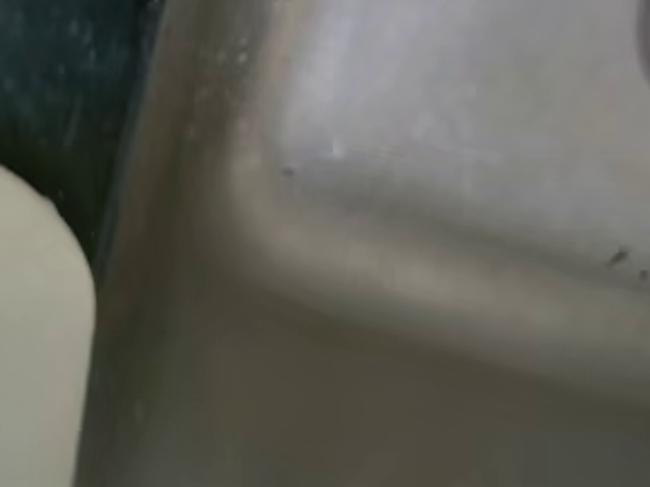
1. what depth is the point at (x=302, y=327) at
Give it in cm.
34.2
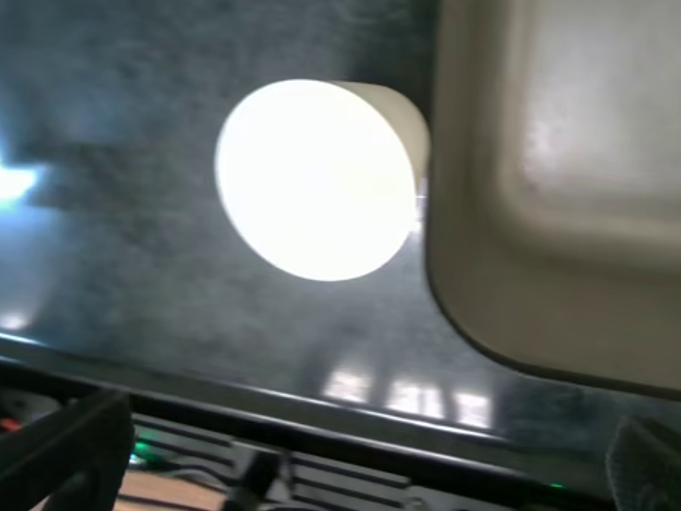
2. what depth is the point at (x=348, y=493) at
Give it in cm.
36.9
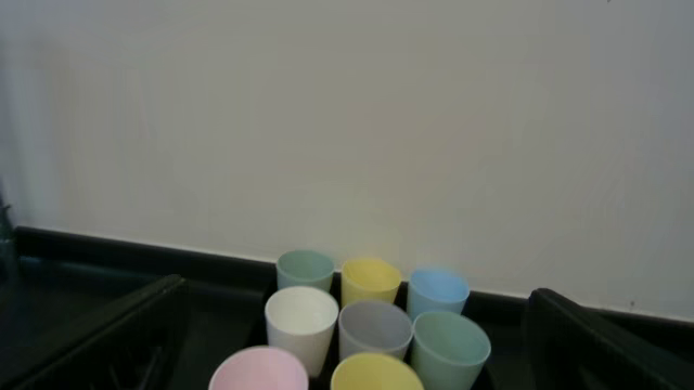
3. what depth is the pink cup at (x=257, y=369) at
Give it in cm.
31.2
